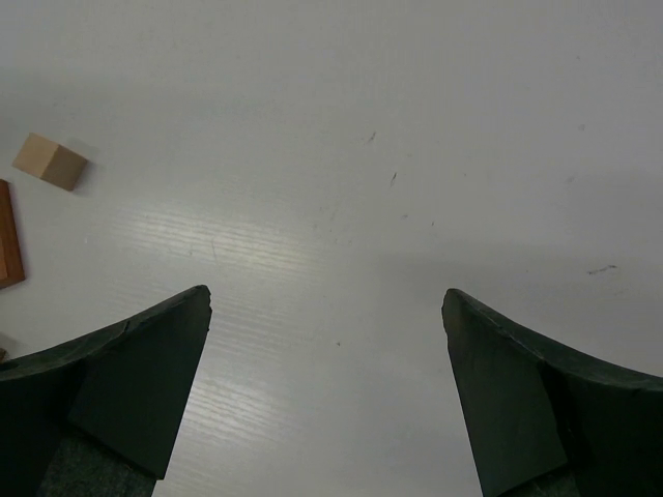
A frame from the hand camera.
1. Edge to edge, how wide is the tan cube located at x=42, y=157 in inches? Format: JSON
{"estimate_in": 1.1}
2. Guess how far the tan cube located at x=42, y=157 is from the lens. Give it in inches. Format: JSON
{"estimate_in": 11.8}
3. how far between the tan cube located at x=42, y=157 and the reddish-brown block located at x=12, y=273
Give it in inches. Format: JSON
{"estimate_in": 3.6}
